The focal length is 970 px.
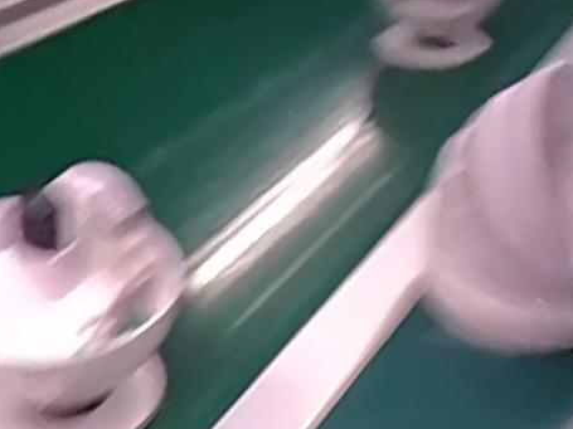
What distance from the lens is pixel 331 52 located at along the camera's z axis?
91.4 cm

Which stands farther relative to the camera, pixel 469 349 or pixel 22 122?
pixel 22 122

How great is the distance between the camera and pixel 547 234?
0.488m

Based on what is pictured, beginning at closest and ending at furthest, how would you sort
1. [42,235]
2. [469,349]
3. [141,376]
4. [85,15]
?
[42,235], [141,376], [469,349], [85,15]

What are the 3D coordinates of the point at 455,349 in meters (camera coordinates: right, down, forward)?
(0.095, 0.076, 0.538)

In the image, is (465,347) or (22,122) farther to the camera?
(22,122)

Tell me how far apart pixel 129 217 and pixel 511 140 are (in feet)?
0.620

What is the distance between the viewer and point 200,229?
0.966 m

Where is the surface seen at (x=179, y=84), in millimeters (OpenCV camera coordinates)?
(-99, -119, 910)

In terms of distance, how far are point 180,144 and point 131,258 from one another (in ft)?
1.576

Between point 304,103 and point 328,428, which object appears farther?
point 304,103

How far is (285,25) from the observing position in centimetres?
90.1

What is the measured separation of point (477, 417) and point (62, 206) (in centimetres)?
26.6

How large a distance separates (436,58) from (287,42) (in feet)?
0.462

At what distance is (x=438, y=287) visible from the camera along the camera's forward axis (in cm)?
51.9

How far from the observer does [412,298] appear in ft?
1.733

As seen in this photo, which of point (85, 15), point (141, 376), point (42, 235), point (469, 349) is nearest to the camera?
point (42, 235)

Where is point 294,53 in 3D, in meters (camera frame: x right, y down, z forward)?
(0.007, -0.149, 0.915)

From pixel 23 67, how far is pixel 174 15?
0.141 meters

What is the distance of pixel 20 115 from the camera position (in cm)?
87.9

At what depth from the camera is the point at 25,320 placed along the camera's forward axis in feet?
1.330

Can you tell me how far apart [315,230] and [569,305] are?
386 millimetres

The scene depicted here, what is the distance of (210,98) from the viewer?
0.917 m
